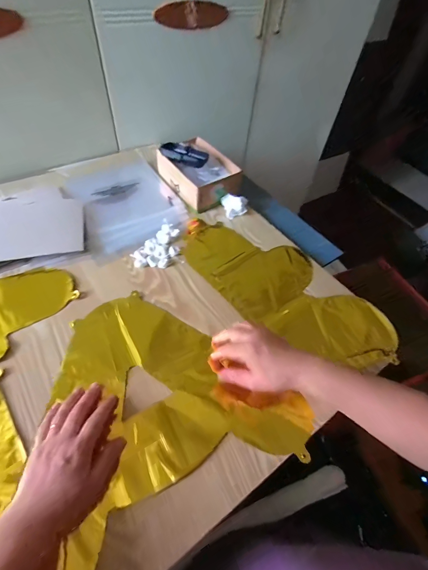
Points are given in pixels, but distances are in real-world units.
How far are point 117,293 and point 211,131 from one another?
851mm

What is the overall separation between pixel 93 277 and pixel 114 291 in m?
0.05

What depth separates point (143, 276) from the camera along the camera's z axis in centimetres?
53.4

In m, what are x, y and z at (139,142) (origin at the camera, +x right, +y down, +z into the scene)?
(-0.287, -0.548, 1.091)

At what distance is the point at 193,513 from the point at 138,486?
7.2cm

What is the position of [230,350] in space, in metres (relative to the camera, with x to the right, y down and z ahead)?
(0.023, 0.093, 0.405)

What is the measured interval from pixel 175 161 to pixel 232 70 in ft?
1.67

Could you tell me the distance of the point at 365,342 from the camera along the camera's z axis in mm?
478

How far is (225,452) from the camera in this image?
37.2 centimetres

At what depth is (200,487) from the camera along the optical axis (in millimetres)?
346

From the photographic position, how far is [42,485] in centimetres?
29.7

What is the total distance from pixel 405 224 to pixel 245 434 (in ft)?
6.21

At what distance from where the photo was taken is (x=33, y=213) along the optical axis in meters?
0.59

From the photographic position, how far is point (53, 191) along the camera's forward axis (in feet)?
2.07

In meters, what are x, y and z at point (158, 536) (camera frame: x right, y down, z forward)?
(-0.061, 0.279, 0.316)

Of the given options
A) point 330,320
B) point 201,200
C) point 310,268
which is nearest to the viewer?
point 330,320

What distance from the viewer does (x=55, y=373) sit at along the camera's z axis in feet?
1.37

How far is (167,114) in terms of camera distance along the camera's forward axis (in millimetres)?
1040

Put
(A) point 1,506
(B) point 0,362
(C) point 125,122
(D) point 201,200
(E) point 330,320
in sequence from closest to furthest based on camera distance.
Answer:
(A) point 1,506 → (B) point 0,362 → (E) point 330,320 → (D) point 201,200 → (C) point 125,122

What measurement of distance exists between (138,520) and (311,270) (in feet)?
1.56

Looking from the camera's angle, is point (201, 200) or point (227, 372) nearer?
point (227, 372)

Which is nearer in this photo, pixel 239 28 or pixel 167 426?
pixel 167 426

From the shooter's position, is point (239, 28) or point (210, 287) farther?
point (239, 28)
